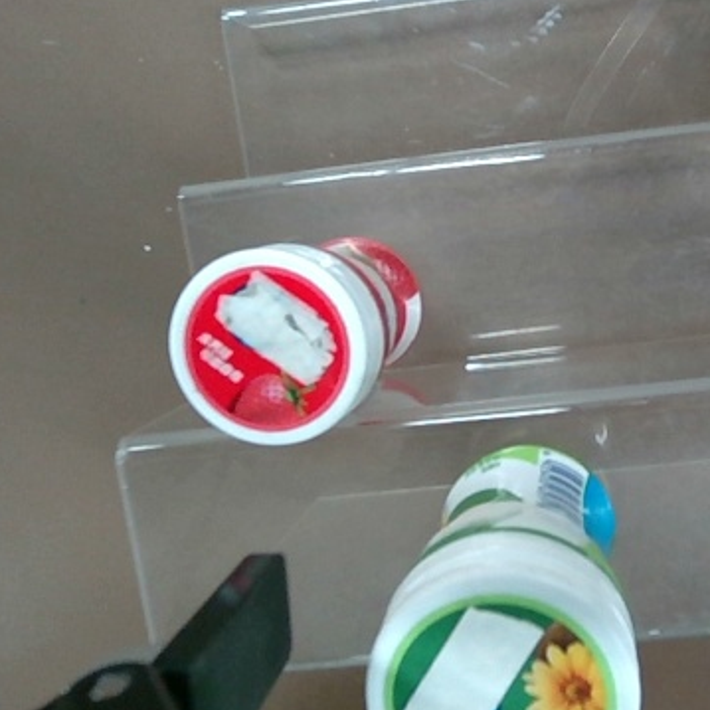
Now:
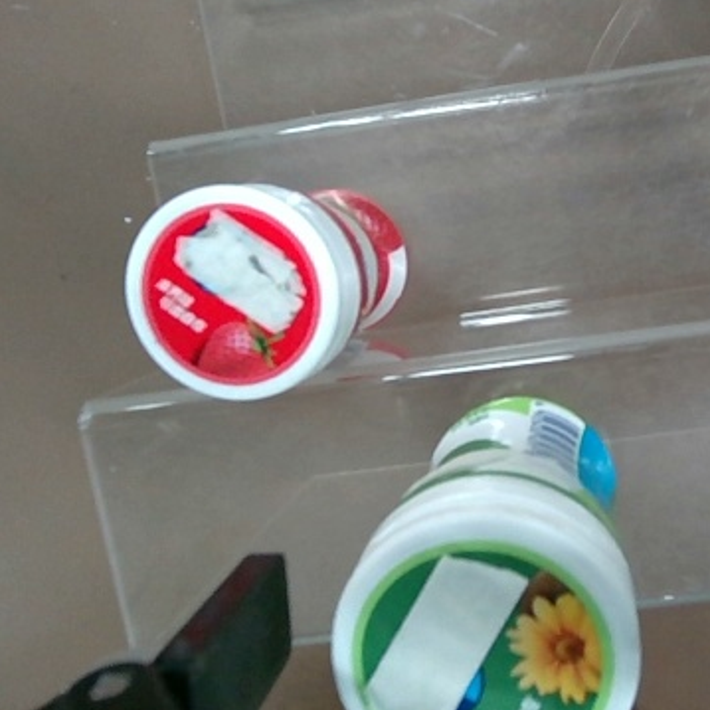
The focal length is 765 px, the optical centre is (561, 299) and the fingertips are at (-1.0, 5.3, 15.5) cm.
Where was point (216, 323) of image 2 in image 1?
[252, 374]
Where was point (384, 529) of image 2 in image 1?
[414, 578]
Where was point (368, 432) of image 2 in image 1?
[386, 472]
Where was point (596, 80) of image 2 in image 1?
[603, 141]
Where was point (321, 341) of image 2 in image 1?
[349, 393]
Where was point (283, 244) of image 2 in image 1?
[316, 304]
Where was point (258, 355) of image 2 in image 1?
[290, 404]
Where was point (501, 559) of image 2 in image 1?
[520, 611]
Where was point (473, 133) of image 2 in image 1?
[486, 188]
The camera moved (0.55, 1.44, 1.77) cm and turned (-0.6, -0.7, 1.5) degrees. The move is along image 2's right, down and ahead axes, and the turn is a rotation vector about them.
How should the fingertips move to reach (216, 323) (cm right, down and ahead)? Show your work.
Match in image 1: (252, 374)
Lens distortion: small
With the camera's turn undone = (252, 374) rotated by (0.6, 0.7, -1.5) degrees = (265, 373)
Parallax in y = 373 - 323 = 50 px
Pixels from centre = 373 - 299 = 74 px
Depth = (focal length * move down - pixels from centre * move ahead) / parallax = (765 * 1.44 - 74 * 1.77) / 50 = (1101.6 - 130.98) / 50 = 970.62 / 50 = 19.4 cm
Right of the camera = (x - centre x) * depth / focal length = (216 - 561) * 19.4 / 765 = -8.7 cm
Down from the camera = (y - centre y) * depth / focal length = (323 - 299) * 19.4 / 765 = 0.6 cm
Offset = (right, down, depth) - fingertips = (-8.7, 0.6, 19.4) - (-1.0, 5.3, 15.5) = (-7.7, -4.7, 3.9) cm
Between the fingers? no
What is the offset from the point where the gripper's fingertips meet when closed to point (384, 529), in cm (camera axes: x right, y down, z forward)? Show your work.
Match in image 1: (414, 578)
Lens distortion: small
With the camera's turn undone = (414, 578) rotated by (0.6, 0.7, -1.5) degrees = (431, 572)
Parallax in x = 431 - 384 = 47 px
Pixels from centre = 431 - 561 = -130 px
Depth = (focal length * move right - pixels from centre * move ahead) / parallax = (765 * 0.55 - (-130) * 1.77) / 47 = (420.75 - (-230.1)) / 47 = 650.85 / 47 = 13.8 cm
Right of the camera = (x - centre x) * depth / focal length = (384 - 561) * 13.8 / 765 = -3.2 cm
Down from the camera = (y - centre y) * depth / focal length = (529 - 299) * 13.8 / 765 = 4.1 cm
Offset = (right, down, depth) - fingertips = (-3.2, 4.1, 13.8) - (-1.0, 5.3, 15.5) = (-2.2, -1.2, -1.7) cm
Between the fingers? maybe
